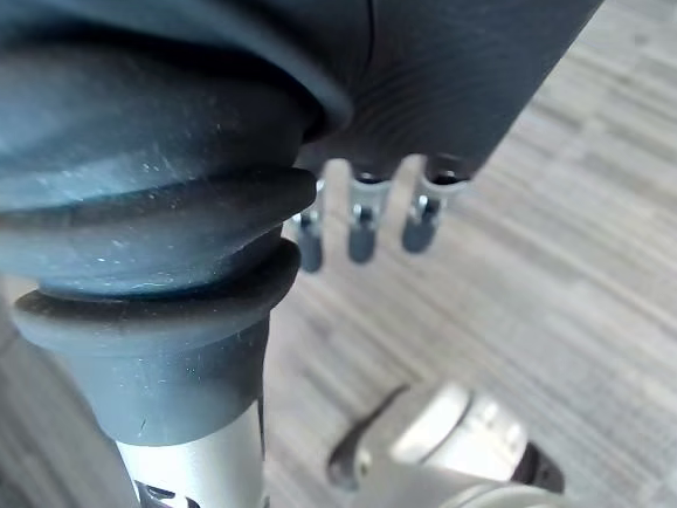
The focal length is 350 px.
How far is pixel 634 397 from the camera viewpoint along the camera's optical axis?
465 millimetres

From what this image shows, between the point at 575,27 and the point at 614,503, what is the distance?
583 millimetres

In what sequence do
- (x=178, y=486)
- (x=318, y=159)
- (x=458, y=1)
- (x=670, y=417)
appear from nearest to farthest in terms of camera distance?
1. (x=458, y=1)
2. (x=178, y=486)
3. (x=318, y=159)
4. (x=670, y=417)

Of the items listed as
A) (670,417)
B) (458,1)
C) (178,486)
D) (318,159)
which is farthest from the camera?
(670,417)

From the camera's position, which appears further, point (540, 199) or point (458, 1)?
point (540, 199)

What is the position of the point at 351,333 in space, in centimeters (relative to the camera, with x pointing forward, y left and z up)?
(55.2, -2.0, -12.5)

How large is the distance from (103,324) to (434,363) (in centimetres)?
51.5

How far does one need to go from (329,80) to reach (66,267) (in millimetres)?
53

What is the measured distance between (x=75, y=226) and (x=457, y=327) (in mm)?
536

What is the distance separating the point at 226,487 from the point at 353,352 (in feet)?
1.538

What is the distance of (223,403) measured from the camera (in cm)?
7.6

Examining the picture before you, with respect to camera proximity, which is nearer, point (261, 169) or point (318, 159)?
point (261, 169)

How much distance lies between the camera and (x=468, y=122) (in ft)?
0.298

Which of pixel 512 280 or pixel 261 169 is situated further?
pixel 512 280

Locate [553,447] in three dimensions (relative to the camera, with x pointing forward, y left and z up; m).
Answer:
(0.458, -0.281, -0.253)

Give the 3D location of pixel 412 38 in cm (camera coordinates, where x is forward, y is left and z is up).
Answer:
(6.5, -1.3, 3.7)

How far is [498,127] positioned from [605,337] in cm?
53.8

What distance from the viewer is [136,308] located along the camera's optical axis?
0.060 metres

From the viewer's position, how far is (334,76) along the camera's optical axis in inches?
2.57

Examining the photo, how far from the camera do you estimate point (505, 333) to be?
0.517 meters

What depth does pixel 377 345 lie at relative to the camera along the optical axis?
539 millimetres

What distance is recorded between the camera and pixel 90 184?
0.172 feet

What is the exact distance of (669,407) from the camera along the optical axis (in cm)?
45.5
